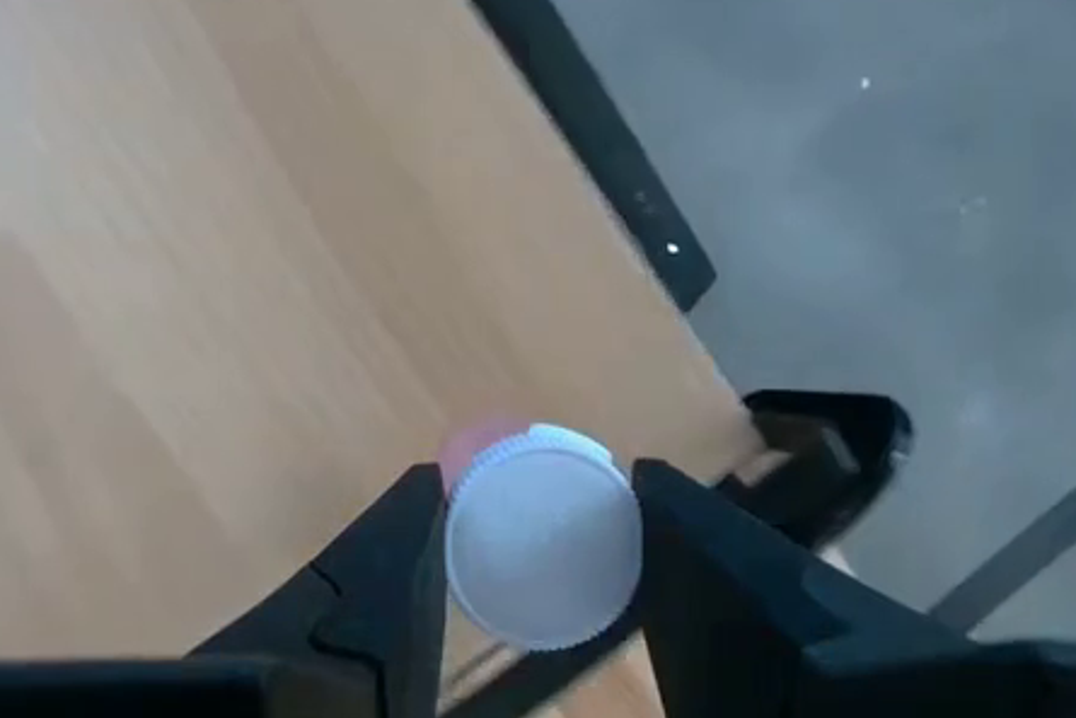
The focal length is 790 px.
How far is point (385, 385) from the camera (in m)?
0.181
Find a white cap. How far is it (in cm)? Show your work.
Pixel: (540, 504)
Endpoints: (544, 426), (544, 649)
Size in pixels = 649 - 426 = 223 px
Physical size ≈ 2.7 cm
Distance from the camera = focal length · physical size / size in pixels = 790 · 2.7 / 223 = 9.6 cm
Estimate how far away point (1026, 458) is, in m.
1.300
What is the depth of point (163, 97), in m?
0.177
